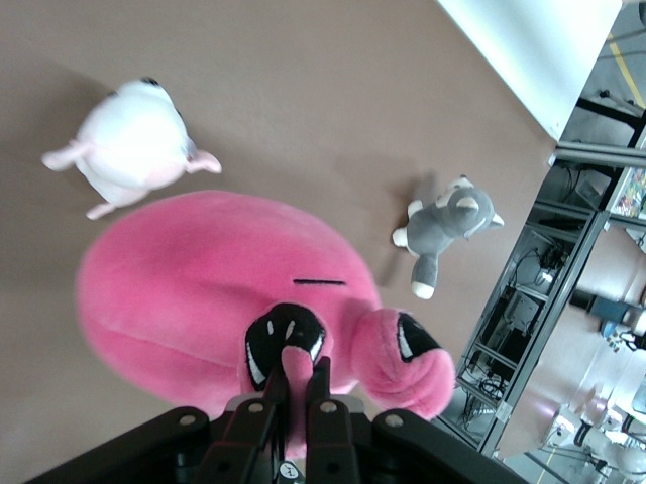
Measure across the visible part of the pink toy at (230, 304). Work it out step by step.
Real span ≈ 19.1 cm
Edges: (94, 244), (449, 400)
Apparent span = sqrt((449 - 94)^2 + (400 - 244)^2) = 388 px
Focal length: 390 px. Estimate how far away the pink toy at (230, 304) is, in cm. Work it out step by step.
Distance from the camera = focal length * real span / apparent span = 390 * 19.1 / 388 = 19.2 cm
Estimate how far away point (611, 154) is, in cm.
105.1
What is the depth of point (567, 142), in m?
1.151
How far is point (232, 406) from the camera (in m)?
0.128
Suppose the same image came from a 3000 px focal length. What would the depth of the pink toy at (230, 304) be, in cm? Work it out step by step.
Distance from the camera = focal length * real span / apparent span = 3000 * 19.1 / 388 = 147.7 cm
